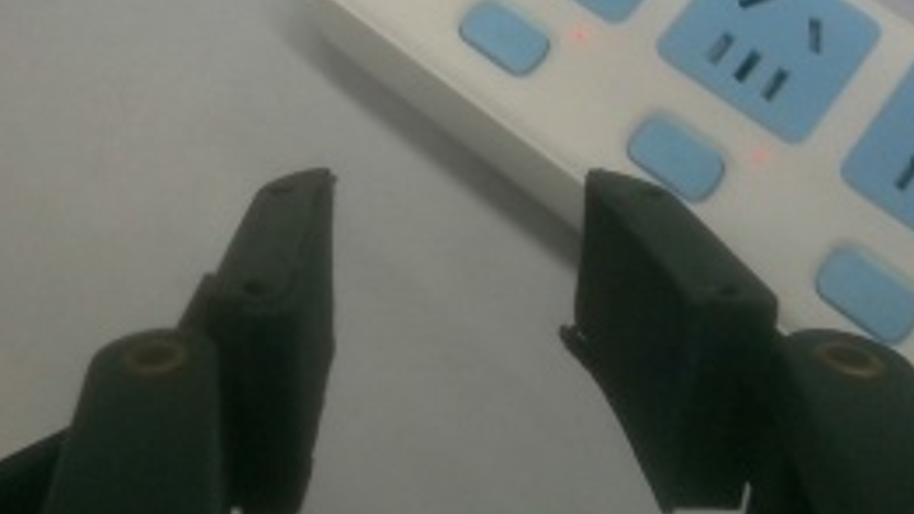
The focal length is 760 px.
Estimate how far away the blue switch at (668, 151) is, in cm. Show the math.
Actual size ≈ 1.8 cm
Edge pixels: (636, 129), (717, 184)
Size in pixels = sqrt((717 - 636)^2 + (184 - 129)^2) = 98 px
Distance = focal length * actual size / size in pixels = 760 * 1.8 / 98 = 14.0 cm
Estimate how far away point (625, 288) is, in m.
0.088
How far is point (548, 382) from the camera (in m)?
0.164
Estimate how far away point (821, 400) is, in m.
0.064
